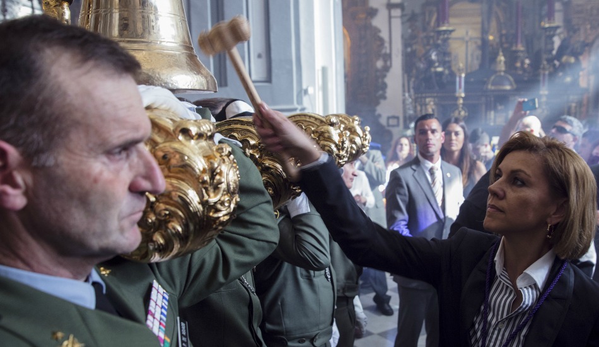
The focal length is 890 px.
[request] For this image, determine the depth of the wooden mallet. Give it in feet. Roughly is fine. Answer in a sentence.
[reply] That's 6 ft.
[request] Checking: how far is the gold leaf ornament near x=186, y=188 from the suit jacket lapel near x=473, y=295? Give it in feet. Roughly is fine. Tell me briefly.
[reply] Best guess: 3 ft.
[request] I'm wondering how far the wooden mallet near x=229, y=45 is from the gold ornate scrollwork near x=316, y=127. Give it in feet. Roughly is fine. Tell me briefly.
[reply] About 1 ft apart.
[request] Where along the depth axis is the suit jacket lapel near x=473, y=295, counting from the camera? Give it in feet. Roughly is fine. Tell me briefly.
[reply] Maybe 7 ft.
